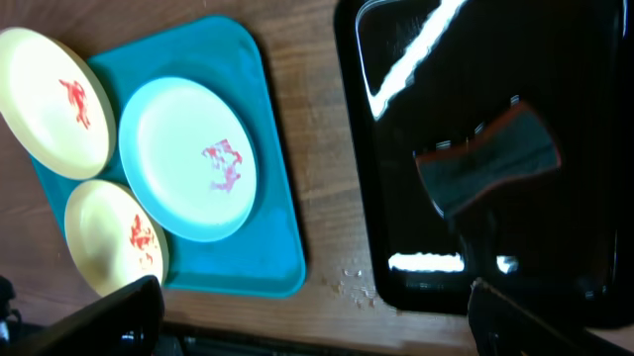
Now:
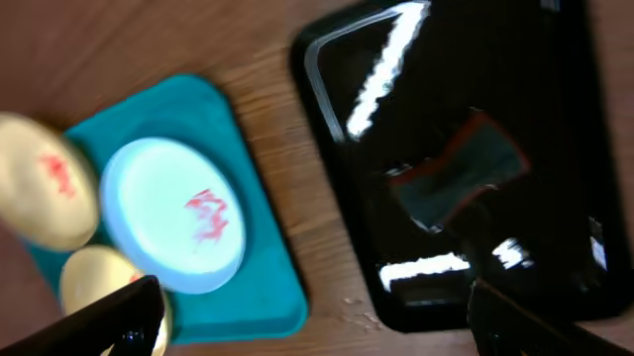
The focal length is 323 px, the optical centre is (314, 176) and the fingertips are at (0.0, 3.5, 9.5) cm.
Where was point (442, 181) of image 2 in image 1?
[469, 165]
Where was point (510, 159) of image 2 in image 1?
[544, 152]
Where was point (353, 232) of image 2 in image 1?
[366, 205]
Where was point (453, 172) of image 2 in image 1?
[482, 158]
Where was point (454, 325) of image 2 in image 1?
[450, 311]
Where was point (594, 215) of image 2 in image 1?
[617, 225]
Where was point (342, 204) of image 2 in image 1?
[361, 175]
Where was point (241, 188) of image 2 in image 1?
[260, 144]
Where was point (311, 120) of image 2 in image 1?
[345, 84]
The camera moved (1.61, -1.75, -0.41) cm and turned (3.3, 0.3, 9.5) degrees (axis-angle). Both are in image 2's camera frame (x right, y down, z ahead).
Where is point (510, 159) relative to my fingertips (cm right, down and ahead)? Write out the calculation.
Same point in image 1: (544, 152)
Lens distortion: small
Without the rotation = (544, 152) rotated by (-3.3, -0.3, -9.5) degrees = (535, 134)
Disparity in x = 535 − 510 = 25 px
Pixels from centre = 535 − 314 = 221 px
Depth = (focal length × move right − pixels from centre × move ahead) / disparity = (323 × 1.61 − 221 × (-0.41)) / 25 = (520.03 − (-90.61)) / 25 = 610.64 / 25 = 24.4 cm
Right of the camera ≈ 15.0 cm
Down from the camera ≈ -1.3 cm
Offset = (right, down, depth) − fingertips = (15.0, -1.3, 24.4) − (0.0, 3.5, 9.5) = (15.0, -4.8, 14.9) cm
Is that point where the fingertips would close? no
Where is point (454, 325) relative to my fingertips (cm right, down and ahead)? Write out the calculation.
Same point in image 1: (450, 311)
Lens distortion: small
Without the rotation = (450, 311) rotated by (-3.3, -0.3, -9.5) degrees = (474, 308)
Disparity in x = 474 − 454 = 20 px
Pixels from centre = 474 − 314 = 160 px
Depth = (focal length × move right − pixels from centre × move ahead) / disparity = (323 × 1.61 − 160 × (-0.41)) / 20 = (520.03 − (-65.6)) / 20 = 585.63 / 20 = 29.3 cm
Right of the camera ≈ 12.9 cm
Down from the camera ≈ 13.8 cm
Offset = (right, down, depth) − fingertips = (12.9, 13.8, 29.3) − (0.0, 3.5, 9.5) = (12.9, 10.3, 19.8) cm
Is that point where the fingertips would close? no
